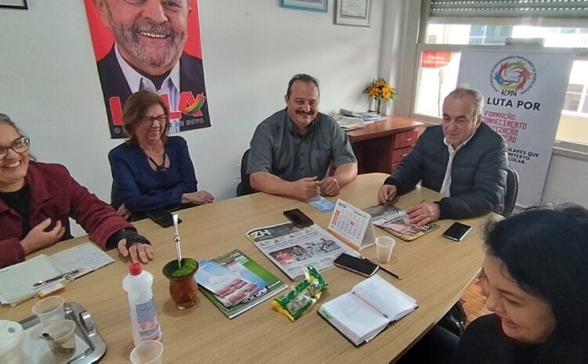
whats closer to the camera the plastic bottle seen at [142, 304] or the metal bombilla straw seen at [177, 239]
The plastic bottle.
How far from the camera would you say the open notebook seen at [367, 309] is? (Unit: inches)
41.7 in.
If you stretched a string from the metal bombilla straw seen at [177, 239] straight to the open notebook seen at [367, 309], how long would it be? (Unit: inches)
20.6 in.
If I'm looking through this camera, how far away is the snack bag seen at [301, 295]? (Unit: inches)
42.4 in.
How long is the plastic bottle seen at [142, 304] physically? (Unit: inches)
6.6 in.
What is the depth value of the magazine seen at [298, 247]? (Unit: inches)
52.8 in.
